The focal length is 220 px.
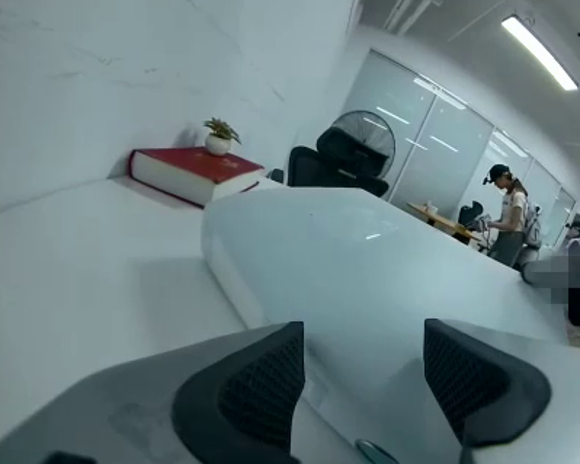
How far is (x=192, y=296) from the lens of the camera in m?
0.20

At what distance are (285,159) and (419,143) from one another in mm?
1819

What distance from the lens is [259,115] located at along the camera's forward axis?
0.86 m

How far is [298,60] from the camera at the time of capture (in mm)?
940

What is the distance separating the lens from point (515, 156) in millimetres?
2066

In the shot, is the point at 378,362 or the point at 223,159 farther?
the point at 223,159

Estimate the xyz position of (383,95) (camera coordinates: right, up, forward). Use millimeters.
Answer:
(1059, 1707, 2233)

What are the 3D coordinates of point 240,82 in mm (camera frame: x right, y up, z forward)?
(-167, 428, 580)

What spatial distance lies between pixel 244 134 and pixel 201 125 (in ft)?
1.05

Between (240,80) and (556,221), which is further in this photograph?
(556,221)

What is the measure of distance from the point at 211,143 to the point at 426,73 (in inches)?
117.11

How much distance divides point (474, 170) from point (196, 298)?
3515 millimetres

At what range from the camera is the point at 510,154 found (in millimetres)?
2079

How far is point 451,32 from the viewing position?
1.67m

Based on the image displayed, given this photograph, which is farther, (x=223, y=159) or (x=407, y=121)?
(x=407, y=121)

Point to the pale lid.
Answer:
(372, 268)

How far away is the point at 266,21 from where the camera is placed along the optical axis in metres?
0.49

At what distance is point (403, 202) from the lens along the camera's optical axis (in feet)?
8.74
